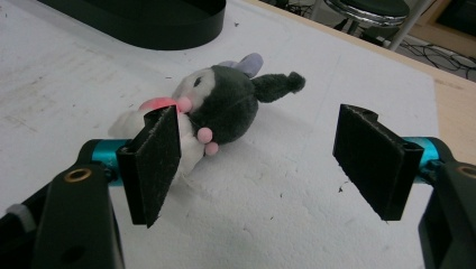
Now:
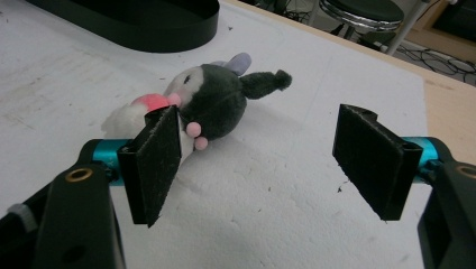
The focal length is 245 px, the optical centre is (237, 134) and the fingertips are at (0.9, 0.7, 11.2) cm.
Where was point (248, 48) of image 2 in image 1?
[256, 46]
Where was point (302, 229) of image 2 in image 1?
[315, 237]
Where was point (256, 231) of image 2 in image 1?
[269, 240]
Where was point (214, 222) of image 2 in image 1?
[226, 231]
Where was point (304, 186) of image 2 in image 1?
[317, 192]
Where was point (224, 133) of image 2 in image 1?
[235, 138]
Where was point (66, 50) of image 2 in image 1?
[68, 48]
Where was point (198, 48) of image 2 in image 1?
[204, 46]
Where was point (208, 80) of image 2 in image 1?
[220, 83]
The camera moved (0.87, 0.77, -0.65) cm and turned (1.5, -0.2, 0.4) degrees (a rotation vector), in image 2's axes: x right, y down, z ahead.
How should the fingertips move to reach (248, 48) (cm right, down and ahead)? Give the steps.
In image 1: (256, 46)
Lens distortion: small
Corrected for the turn = (256, 46) rotated by (-1.5, 0.2, -0.4) degrees = (256, 53)
Shift in x = 256 - 248 = 8 px, too small to triangulate
Depth by eye ≈ 31.7 cm
Right of the camera = (x - centre x) × depth / focal length = (248 - 237) × 31.7 / 245 = 1.4 cm
Down from the camera = (y - centre y) × depth / focal length = (48 - 134) × 31.7 / 245 = -11.1 cm
Offset = (right, down, depth) - fingertips = (1.4, -11.1, 31.7) - (0.9, 0.7, 11.2) = (0.5, -11.8, 20.5) cm
Would the fingertips close on that exact spot? no
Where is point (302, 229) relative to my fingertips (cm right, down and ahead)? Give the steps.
In image 1: (315, 237)
Lens distortion: small
Corrected for the turn = (315, 237) rotated by (-1.5, 0.2, -0.4) degrees = (318, 244)
Shift in x = 318 - 302 = 16 px
Pixels from centre = 318 - 237 = 81 px
Depth = (focal length × move right - pixels from centre × move ahead) / shift = (245 × 0.87 - 81 × (-0.65)) / 16 = (213.15 - (-52.65)) / 16 = 265.8 / 16 = 16.6 cm
Right of the camera = (x - centre x) × depth / focal length = (302 - 237) × 16.6 / 245 = 4.4 cm
Down from the camera = (y - centre y) × depth / focal length = (229 - 134) × 16.6 / 245 = 6.4 cm
Offset = (right, down, depth) - fingertips = (4.4, 6.4, 16.6) - (0.9, 0.7, 11.2) = (3.5, 5.7, 5.4) cm
Would the fingertips close on that exact spot? no
